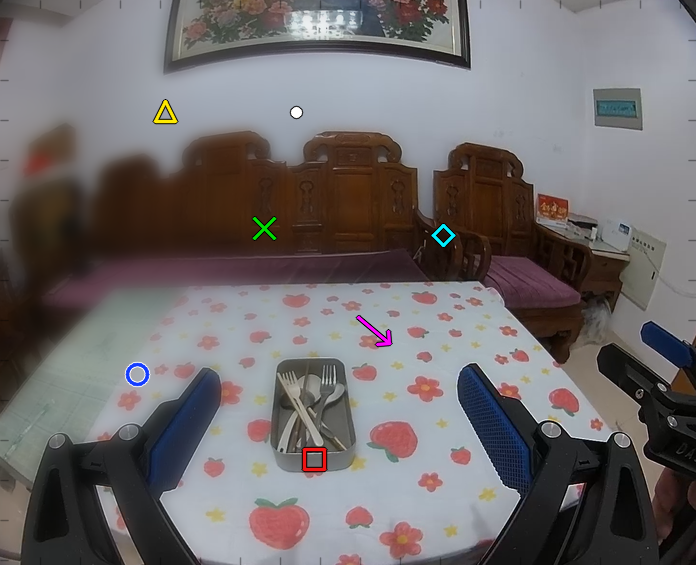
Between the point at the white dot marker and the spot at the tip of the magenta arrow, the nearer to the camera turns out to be the spot at the tip of the magenta arrow.
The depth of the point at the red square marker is 35.4 cm.
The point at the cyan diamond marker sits 113.8 cm from the camera.
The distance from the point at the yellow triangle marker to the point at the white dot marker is 80.7 cm.
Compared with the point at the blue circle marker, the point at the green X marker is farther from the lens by 100.3 cm.
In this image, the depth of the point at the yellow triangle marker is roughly 128.4 cm.
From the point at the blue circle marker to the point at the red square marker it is 45.0 cm.
